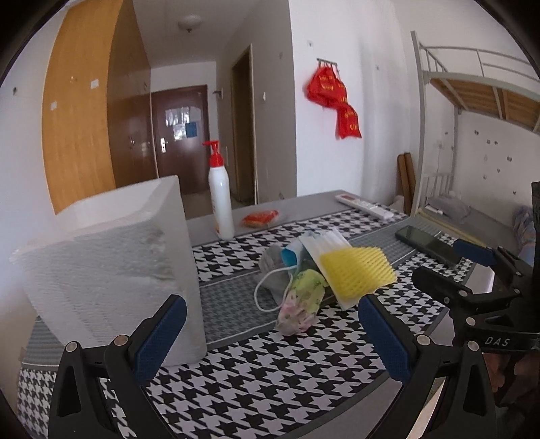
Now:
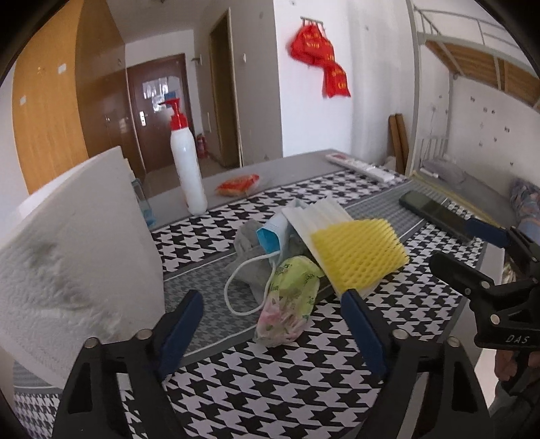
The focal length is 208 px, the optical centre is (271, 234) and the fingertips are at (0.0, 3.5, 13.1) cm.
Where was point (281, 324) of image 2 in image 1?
[296, 316]
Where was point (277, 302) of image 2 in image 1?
[294, 298]
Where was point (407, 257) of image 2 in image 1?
[396, 277]
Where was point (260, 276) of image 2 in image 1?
[280, 284]
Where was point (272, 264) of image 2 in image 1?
[290, 275]
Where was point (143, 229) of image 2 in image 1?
[188, 244]
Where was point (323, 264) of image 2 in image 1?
[328, 277]
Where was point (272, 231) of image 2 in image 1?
[292, 251]
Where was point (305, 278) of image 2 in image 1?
[314, 284]
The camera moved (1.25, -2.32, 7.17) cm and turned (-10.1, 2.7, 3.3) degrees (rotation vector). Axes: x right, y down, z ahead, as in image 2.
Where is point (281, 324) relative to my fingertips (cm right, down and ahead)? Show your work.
Match in image 1: (296, 316)
Lens distortion: small
Corrected for the turn = (296, 316) rotated by (10.1, -2.7, -3.3) degrees = (288, 275)
Parallax in y = 275 - 324 = -49 px
Pixels from centre = 275 - 234 = 41 px
Depth = (focal length × move down - pixels from centre × move ahead) / parallax = (208 × (-2.32) - 41 × 7.17) / (-49) = (-482.56 - 293.97) / (-49) = -776.53 / (-49) = 15.8 cm
Right of the camera ≈ 0.8 cm
Down from the camera ≈ 7.3 cm
Offset = (right, down, depth) - fingertips = (0.8, 7.3, 15.8) - (0.0, 3.5, 13.1) = (0.8, 3.8, 2.7) cm
Between the fingers? no
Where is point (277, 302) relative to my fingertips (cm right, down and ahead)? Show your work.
Match in image 1: (294, 298)
Lens distortion: small
Corrected for the turn = (294, 298) rotated by (10.1, -2.7, -3.3) degrees = (286, 258)
Parallax in y = 258 - 302 = -44 px
Pixels from centre = 258 - 234 = 24 px
Depth = (focal length × move down - pixels from centre × move ahead) / parallax = (208 × (-2.32) - 24 × 7.17) / (-44) = (-482.56 - 172.08) / (-44) = -654.64 / (-44) = 14.9 cm
Right of the camera = (x - centre x) × depth / focal length = (277 - 271) × 14.9 / 208 = 0.4 cm
Down from the camera = (y - centre y) × depth / focal length = (302 - 234) × 14.9 / 208 = 4.9 cm
Offset = (right, down, depth) - fingertips = (0.4, 4.9, 14.9) - (0.0, 3.5, 13.1) = (0.4, 1.4, 1.8) cm
Between the fingers? no
